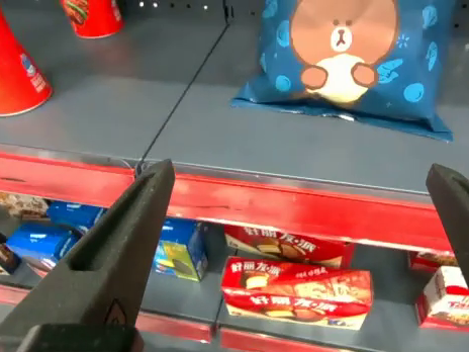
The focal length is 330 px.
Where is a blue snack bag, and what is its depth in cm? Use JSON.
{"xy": [354, 52], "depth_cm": 26.8}
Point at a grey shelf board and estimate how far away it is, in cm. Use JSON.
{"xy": [389, 337], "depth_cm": 55.4}
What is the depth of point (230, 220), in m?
0.285
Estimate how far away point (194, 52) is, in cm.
41.8
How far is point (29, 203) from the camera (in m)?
0.693
